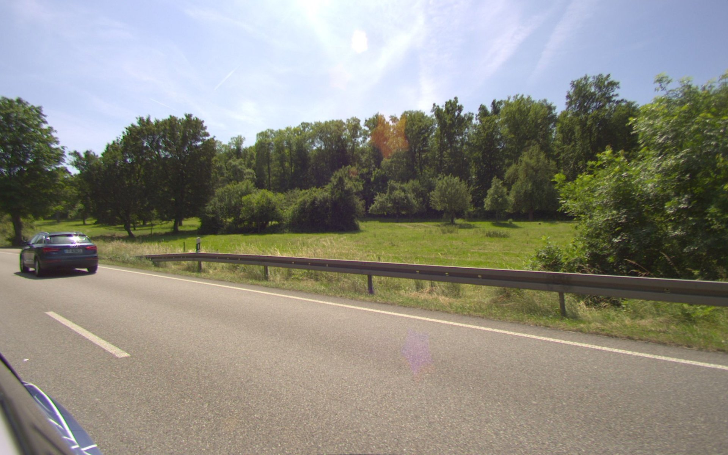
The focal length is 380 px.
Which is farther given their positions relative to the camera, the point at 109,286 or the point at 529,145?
the point at 529,145

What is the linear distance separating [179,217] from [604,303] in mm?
57650

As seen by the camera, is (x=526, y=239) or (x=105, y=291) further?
(x=526, y=239)

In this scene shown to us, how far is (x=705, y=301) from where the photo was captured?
486 cm

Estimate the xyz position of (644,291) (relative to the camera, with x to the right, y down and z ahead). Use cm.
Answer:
(397, 88, 526)

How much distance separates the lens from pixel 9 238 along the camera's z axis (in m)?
57.6

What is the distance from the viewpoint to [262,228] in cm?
5577

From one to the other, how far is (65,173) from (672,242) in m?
64.7

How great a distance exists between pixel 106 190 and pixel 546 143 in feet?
260

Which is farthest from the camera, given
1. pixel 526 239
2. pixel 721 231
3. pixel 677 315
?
pixel 526 239

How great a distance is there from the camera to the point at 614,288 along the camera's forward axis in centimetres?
555

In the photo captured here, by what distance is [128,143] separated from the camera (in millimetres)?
58721

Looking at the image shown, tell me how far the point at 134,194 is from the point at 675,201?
203 ft

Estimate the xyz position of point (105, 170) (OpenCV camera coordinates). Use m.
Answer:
(-35.24, -7.60, 52.82)

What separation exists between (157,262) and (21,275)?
4.58m

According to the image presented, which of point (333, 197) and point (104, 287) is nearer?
point (104, 287)

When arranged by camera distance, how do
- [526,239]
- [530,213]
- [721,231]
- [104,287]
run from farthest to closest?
[530,213], [526,239], [104,287], [721,231]

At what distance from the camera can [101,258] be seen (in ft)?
40.0

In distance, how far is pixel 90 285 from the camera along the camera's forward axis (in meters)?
11.3

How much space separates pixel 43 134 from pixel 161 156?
47.6ft

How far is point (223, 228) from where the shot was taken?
55275 millimetres

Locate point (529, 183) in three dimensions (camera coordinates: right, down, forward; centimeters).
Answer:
(2995, -722, 6600)

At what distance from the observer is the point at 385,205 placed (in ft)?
234
